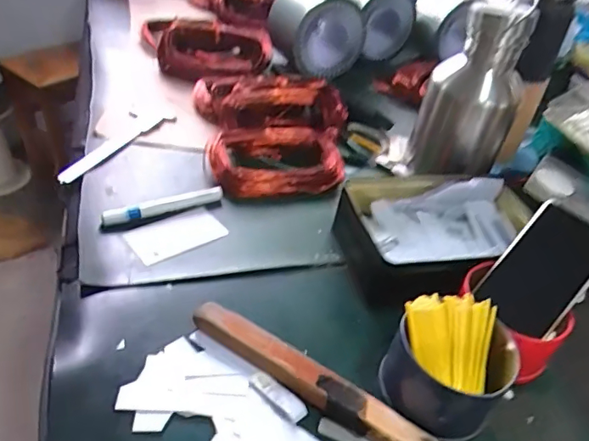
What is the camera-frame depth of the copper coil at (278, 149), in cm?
69.0
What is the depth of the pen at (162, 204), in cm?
59.8
